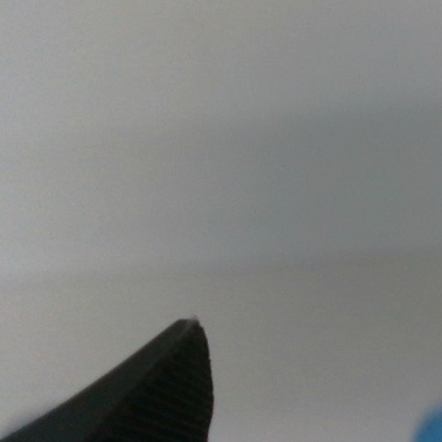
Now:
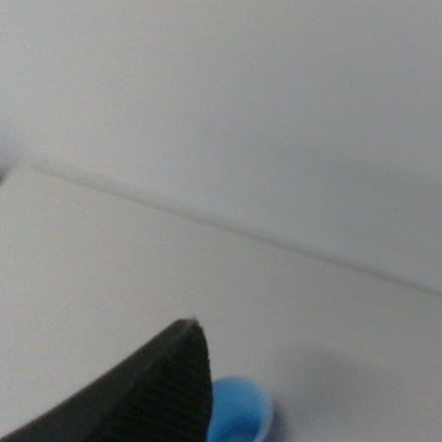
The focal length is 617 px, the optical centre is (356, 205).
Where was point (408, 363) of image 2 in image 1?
[207, 326]
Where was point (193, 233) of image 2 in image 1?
out of view
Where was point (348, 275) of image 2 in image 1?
[142, 278]
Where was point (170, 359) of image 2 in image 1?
on the gripper
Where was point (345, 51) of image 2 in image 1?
[28, 18]
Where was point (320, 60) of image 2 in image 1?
[12, 36]
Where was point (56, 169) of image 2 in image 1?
out of view
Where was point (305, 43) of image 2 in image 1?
out of view
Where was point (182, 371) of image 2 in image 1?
on the gripper
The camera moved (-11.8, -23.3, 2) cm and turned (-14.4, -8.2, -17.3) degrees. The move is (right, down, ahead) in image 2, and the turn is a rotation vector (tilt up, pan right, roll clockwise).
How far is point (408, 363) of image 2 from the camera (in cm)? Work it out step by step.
Same point in image 1: (207, 326)
Lens distortion: small
Corrected for the turn = (207, 326) rotated by (14.4, 8.2, 17.3) degrees = (293, 135)
Disparity in y = 135 - 363 = -228 px
Pixels from centre = 135 - 205 = -70 px
Depth = (focal length * move down - pixels from centre * move ahead) / disparity = (617 * (-23.3) - (-70) * 2) / (-228) = (-14376.1 - (-140)) / (-228) = -14236.1 / (-228) = 62.4 cm
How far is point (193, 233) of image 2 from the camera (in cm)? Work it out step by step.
Same point in image 1: out of view, so can't triangulate
Depth ~ 73.6 cm
